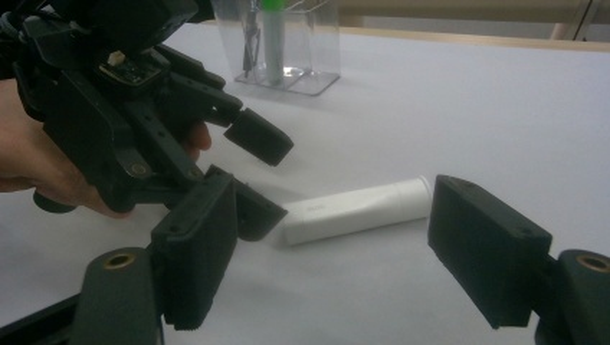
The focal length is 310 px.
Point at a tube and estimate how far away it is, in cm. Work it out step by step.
Position in the image: (356, 210)
Edges: (352, 190), (360, 229)
Span in pixels = √((360 - 352)² + (229 - 190)²) = 40 px
Physical span ≈ 2.4 cm
Depth = focal length × physical span / span in pixels = 310 × 2.4 / 40 = 18.6 cm
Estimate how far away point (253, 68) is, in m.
0.362
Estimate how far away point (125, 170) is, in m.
0.122
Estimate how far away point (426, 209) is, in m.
0.185
